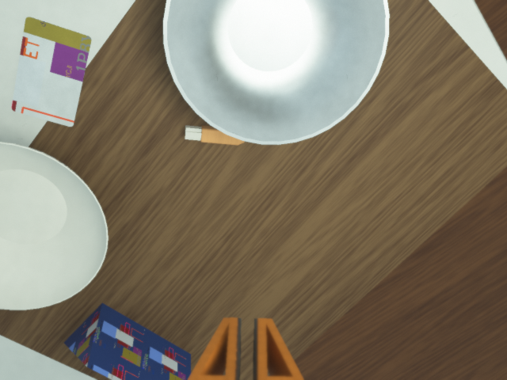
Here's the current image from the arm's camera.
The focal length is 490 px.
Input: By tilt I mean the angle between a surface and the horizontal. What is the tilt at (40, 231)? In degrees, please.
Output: Around 0°.
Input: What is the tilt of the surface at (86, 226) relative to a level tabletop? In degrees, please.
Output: Around 41°.
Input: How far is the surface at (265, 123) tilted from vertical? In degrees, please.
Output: Around 33°.
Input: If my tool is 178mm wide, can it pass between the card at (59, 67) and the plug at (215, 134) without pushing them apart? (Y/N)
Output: N.
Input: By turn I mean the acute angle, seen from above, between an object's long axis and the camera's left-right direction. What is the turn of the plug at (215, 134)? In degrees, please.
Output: Around 8°.
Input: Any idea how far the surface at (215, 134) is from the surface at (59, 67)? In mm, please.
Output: Around 149mm.
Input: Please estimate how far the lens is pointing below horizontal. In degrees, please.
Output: Around 62°.
